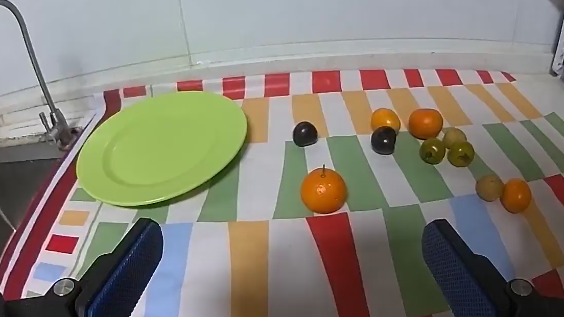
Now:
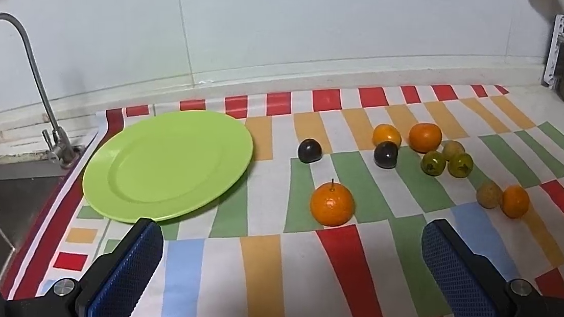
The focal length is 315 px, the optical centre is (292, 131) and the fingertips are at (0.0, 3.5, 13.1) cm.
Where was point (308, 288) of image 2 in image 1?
[295, 278]
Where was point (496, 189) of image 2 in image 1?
[497, 182]
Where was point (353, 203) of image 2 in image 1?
[345, 190]
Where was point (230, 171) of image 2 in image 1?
[223, 154]
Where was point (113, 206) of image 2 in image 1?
[105, 189]
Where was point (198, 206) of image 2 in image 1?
[188, 189]
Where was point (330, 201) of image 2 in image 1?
[320, 187]
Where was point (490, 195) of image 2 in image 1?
[491, 188]
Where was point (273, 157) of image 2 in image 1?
[268, 140]
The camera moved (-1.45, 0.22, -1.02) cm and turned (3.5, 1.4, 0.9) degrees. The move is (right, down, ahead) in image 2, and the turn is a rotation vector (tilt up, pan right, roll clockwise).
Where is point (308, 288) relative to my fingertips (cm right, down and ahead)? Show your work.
Match in image 1: (295, 278)
Lens distortion: too large to triangulate
Depth ≈ 22.4 cm
Right of the camera ≈ 1.3 cm
Down from the camera ≈ 12.2 cm
Offset = (right, down, depth) - fingertips = (1.3, 12.2, 22.4) - (0.0, 3.5, 13.1) = (1.3, 8.7, 9.3) cm
Between the fingers? no
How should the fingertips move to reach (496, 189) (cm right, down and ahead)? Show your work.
Match in image 1: (497, 182)
Lens distortion: too large to triangulate
Depth ≈ 26.7 cm
Right of the camera ≈ 20.8 cm
Down from the camera ≈ 5.9 cm
Offset = (right, down, depth) - fingertips = (20.8, 5.9, 26.7) - (0.0, 3.5, 13.1) = (20.8, 2.4, 13.6) cm
Between the fingers? no
